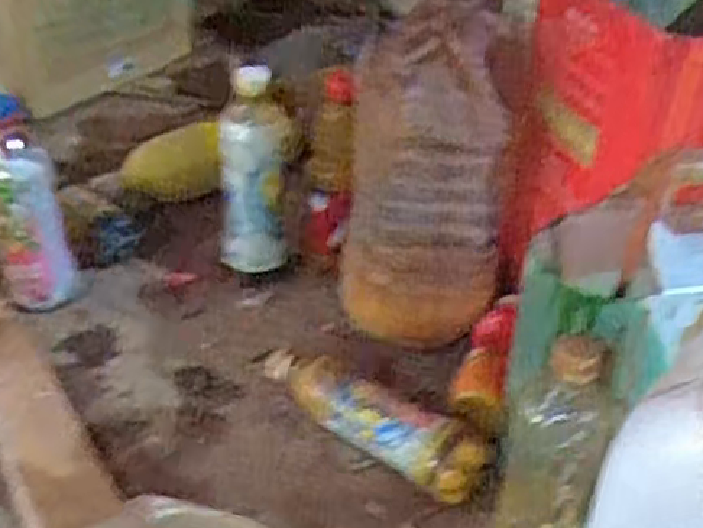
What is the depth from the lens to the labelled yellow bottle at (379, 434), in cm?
79.3
